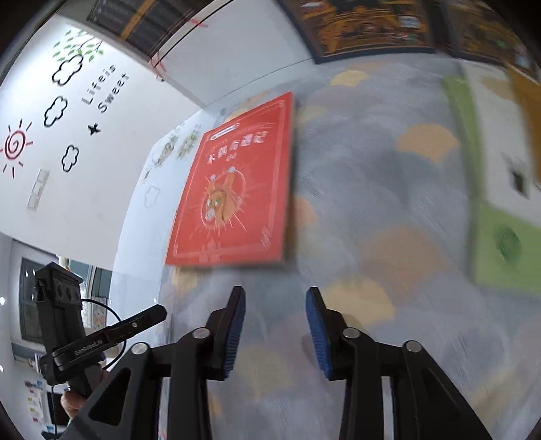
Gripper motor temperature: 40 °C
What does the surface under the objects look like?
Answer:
It is a flat grey surface patterned with tan and yellowish rounded patches.
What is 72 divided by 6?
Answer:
12
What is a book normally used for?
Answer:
Reading
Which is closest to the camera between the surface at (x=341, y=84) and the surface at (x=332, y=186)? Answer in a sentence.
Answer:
Between the surface at (x=341, y=84) and the surface at (x=332, y=186), the lens is nearest to the surface at (x=332, y=186).
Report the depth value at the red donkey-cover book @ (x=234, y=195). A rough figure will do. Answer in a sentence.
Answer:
The z-distance from the camera to the red donkey-cover book @ (x=234, y=195) is 22 centimetres.
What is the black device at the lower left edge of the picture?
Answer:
A camera
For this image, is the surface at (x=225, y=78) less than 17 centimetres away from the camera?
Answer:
No
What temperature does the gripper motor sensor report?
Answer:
40 °C
